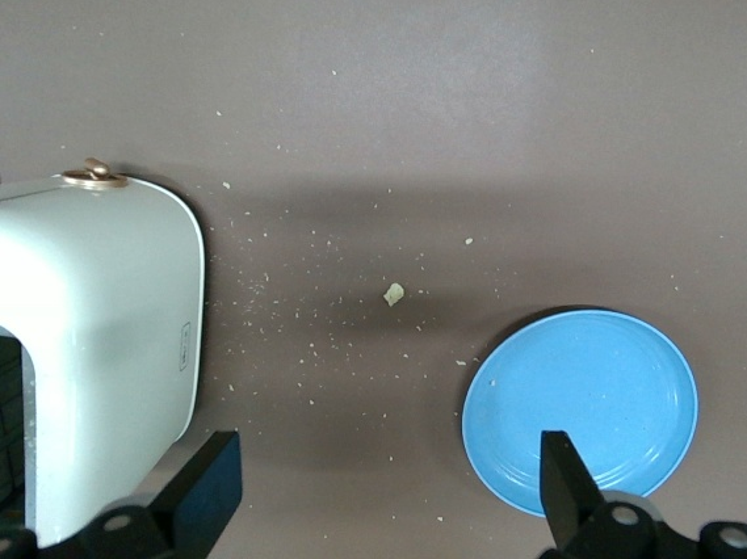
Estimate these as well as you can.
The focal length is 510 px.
Were the toaster moved across to the gripper's other side, would it appear left of the gripper in the image? no
If the gripper slid straight sideways into the toaster, which side of the toaster, as the camera sees it, would not take the hit, left or right? left
Which direction, left or right, would a camera pan that heads away from the blue plate @ (594, 374)? left
